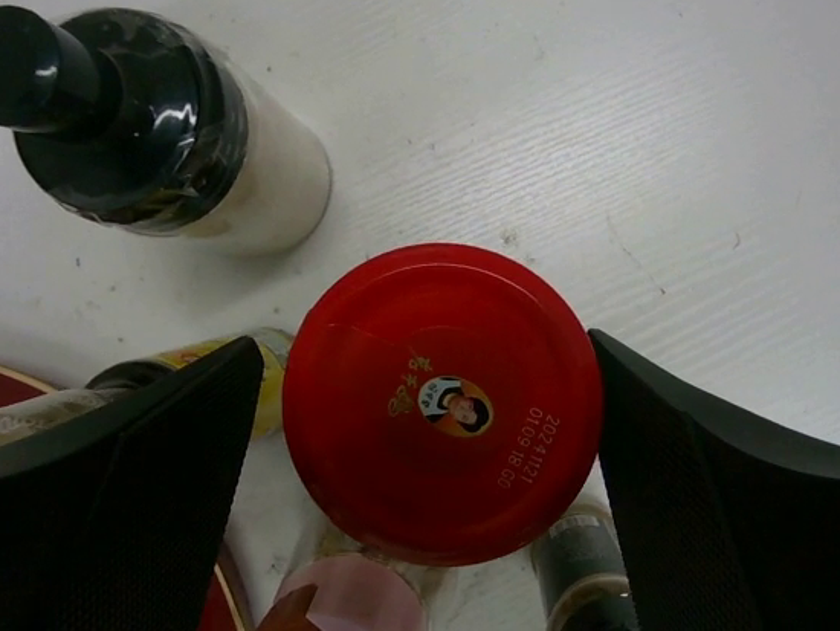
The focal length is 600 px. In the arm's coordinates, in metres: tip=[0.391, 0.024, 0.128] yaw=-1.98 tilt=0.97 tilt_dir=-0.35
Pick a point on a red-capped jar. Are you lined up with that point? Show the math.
Red-capped jar: pixel (445, 387)
Spot straight below the gripper: (419, 347)
Offset right in the picture ≈ 0.009 m
Offset up in the picture ≈ -0.007 m
Picture right, in the arm's axes = (cos(yaw), sin(yaw)) = (cos(-1.98), sin(-1.98)) = (-0.398, -0.917)
Picture up, in the arm's axes = (-sin(yaw), cos(yaw)) = (0.917, -0.398)
Move = offset right × picture right + offset up × picture up = 0.009 × (-0.398, -0.917) + (-0.007) × (0.917, -0.398) = (-0.010, -0.005) m
Target = tip + move = (0.391, 0.024) + (-0.010, -0.005) = (0.381, 0.019) m
Distance to move = √((-0.010)² + (-0.005)²) = 0.011 m
Lined up (within 0.02 m)? 0.011 < 0.02, so yes
